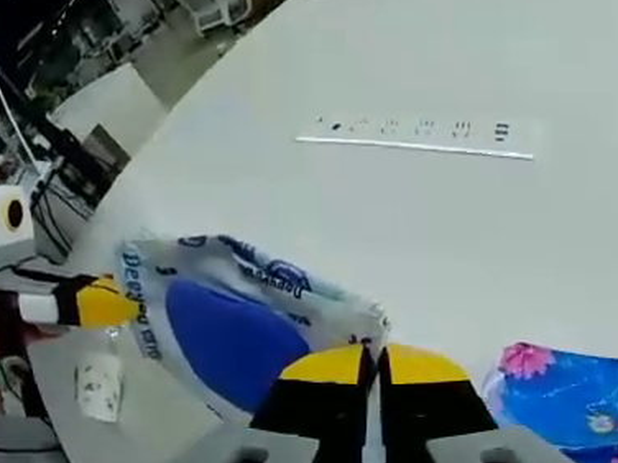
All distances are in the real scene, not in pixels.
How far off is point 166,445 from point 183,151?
0.467 meters

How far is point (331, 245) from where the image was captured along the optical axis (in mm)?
321

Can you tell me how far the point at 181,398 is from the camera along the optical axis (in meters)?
0.303

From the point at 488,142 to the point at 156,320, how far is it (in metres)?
0.326

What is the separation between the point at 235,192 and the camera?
1.421ft

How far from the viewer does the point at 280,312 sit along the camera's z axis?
0.513ft

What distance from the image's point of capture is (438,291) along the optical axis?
9.83 inches

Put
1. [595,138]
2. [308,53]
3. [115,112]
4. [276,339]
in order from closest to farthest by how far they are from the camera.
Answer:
[276,339] < [595,138] < [308,53] < [115,112]

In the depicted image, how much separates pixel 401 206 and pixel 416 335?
0.402 ft

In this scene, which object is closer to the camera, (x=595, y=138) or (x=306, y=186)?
(x=595, y=138)

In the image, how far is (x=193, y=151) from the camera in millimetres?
560

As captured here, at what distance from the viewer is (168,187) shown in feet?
1.740

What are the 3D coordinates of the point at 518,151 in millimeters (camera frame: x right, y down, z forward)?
(194, -71, 275)

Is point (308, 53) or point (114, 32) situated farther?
point (114, 32)

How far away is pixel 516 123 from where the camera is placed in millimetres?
292

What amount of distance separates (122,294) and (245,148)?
309 mm

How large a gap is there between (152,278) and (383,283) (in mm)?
176

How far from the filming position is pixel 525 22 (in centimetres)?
37.3

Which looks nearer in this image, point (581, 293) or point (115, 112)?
point (581, 293)

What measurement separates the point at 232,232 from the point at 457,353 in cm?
27.3

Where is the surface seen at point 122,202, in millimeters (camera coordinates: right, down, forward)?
(-359, -43, 594)

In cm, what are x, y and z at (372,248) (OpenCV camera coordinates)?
(5.4, 1.5, 29.8)

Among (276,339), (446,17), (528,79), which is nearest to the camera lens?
(276,339)
